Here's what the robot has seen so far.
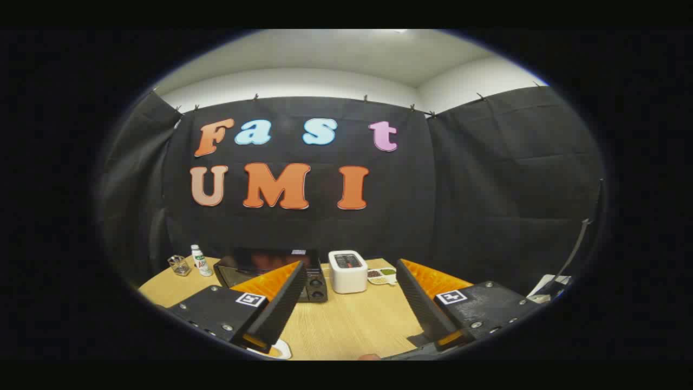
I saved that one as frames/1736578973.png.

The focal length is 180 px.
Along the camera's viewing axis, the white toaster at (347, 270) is 0.560 m out.
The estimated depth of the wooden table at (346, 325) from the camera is 0.400 m.
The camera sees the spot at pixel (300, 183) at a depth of 0.933 m.
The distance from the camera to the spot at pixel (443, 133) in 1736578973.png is 1.086 m.
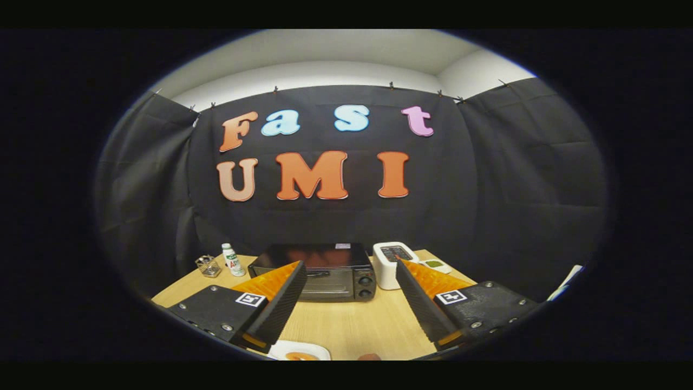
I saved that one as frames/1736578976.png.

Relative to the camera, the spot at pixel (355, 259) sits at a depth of 0.489 m.
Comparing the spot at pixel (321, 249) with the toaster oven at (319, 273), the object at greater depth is the spot at pixel (321, 249).
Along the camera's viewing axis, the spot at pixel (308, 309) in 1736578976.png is 0.443 m out.
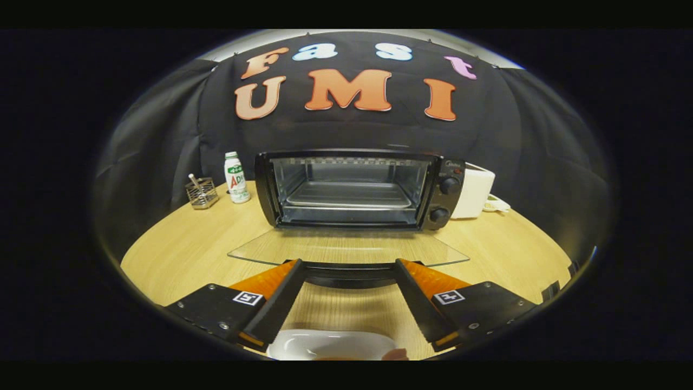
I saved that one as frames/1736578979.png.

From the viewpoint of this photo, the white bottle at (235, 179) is 0.434 m away.
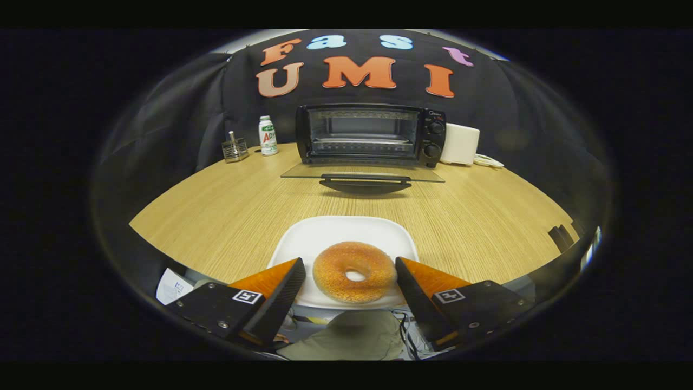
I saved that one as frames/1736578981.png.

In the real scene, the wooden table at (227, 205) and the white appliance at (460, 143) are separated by 0.601 m, point to point.
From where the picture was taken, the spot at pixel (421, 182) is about 0.354 m away.
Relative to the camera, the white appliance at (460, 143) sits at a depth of 0.408 m.
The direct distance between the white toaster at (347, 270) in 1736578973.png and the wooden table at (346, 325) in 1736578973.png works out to 0.219 m.
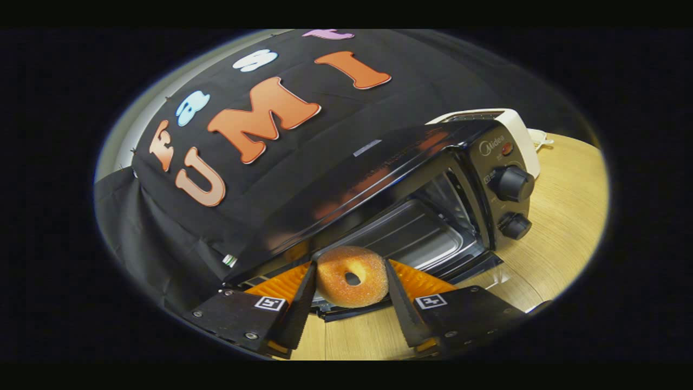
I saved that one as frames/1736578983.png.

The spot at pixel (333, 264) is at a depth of 0.135 m.
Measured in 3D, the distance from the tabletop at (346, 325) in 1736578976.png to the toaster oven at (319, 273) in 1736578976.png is 0.191 m.
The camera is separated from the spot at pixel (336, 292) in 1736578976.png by 0.460 m.
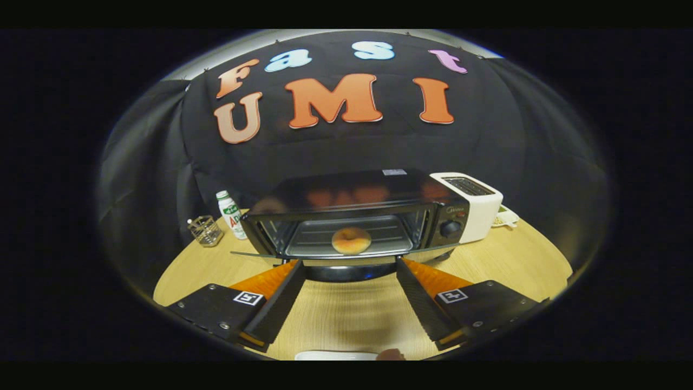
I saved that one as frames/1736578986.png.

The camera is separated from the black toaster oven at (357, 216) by 0.242 m.
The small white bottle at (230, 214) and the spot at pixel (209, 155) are 0.581 m apart.
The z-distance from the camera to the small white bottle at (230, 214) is 0.429 m.
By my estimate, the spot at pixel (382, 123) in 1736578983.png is 0.547 m from the camera.
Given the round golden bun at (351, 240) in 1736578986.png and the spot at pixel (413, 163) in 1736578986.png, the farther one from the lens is the spot at pixel (413, 163) in 1736578986.png.
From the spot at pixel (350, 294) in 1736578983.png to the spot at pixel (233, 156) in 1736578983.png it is 0.691 m.
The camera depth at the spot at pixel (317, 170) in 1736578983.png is 0.610 m.
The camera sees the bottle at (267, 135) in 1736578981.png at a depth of 0.525 m.
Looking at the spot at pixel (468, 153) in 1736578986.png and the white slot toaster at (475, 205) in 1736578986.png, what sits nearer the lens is the white slot toaster at (475, 205) in 1736578986.png.
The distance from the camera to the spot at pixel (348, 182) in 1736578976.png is 0.902 m.
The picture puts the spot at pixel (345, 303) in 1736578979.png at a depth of 0.198 m.
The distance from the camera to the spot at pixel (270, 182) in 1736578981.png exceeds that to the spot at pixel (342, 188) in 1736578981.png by 0.078 m.
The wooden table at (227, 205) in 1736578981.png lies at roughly 0.282 m from the camera.
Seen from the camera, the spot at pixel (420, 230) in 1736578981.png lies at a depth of 0.221 m.
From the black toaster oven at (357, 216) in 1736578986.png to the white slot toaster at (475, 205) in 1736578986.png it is 0.257 m.
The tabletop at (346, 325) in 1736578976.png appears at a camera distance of 0.369 m.
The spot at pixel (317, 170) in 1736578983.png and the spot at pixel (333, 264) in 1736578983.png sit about 0.520 m from each other.
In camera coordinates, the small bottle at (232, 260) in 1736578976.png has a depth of 0.552 m.
